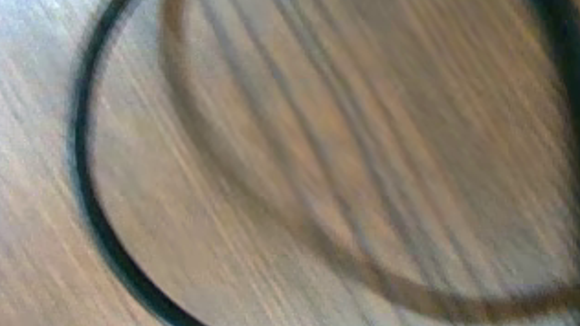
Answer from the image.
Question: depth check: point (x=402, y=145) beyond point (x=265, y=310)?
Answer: Nope

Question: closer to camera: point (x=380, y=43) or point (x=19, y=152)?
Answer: Point (x=380, y=43) and point (x=19, y=152) differ in depth, and the closer of them is point (x=380, y=43).

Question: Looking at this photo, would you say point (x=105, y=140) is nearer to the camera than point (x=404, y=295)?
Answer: Nope

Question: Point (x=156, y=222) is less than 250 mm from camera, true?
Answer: Yep

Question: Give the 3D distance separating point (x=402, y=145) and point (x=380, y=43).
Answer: The distance from point (x=402, y=145) to point (x=380, y=43) is 25 mm.

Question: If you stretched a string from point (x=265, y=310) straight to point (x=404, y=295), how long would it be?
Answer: From point (x=265, y=310) to point (x=404, y=295) it is 42 mm.

